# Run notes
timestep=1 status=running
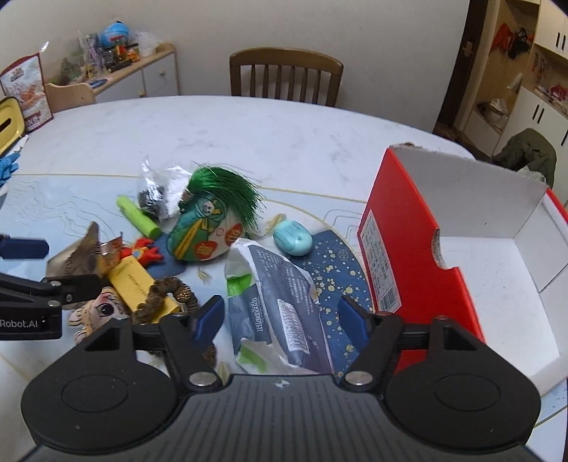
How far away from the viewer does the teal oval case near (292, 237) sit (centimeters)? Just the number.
24.3

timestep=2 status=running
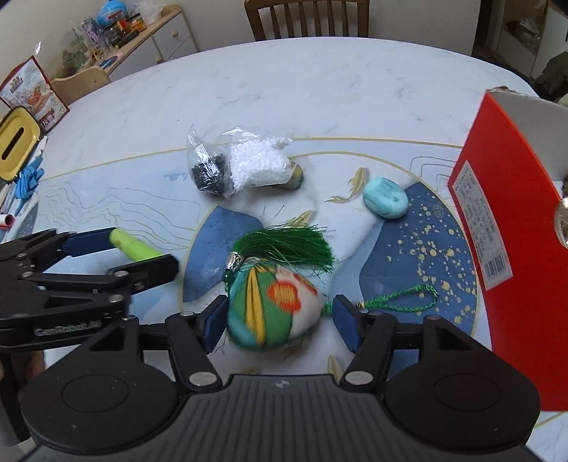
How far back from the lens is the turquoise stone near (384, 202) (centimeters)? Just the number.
19.5

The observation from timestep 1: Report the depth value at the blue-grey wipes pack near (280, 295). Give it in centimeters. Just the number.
15.2

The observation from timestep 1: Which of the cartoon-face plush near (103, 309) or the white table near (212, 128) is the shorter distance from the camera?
cartoon-face plush

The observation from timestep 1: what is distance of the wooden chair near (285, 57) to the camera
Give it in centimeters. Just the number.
87.1

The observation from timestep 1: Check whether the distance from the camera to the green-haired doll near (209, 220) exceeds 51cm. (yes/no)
No

